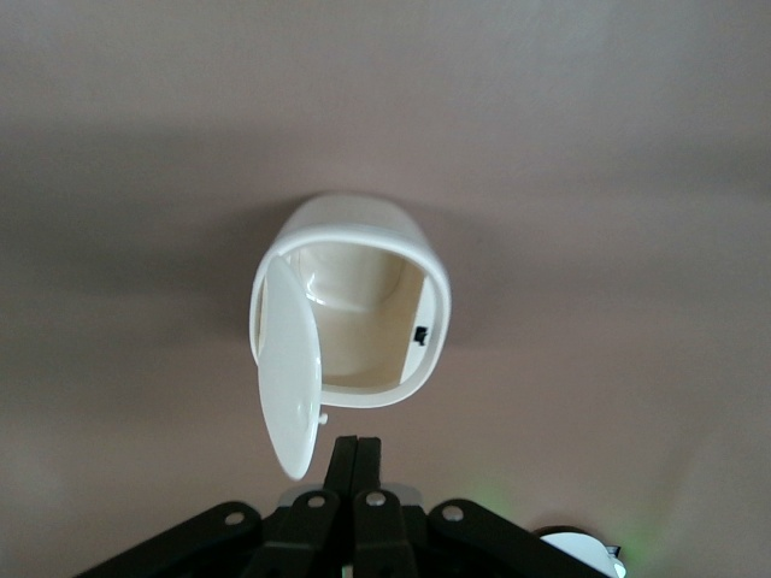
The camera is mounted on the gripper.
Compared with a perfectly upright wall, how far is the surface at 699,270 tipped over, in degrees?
90 degrees
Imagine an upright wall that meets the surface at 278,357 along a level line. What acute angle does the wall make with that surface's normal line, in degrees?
61 degrees
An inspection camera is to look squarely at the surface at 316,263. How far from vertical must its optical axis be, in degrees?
2 degrees
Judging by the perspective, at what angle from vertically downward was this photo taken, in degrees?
25 degrees
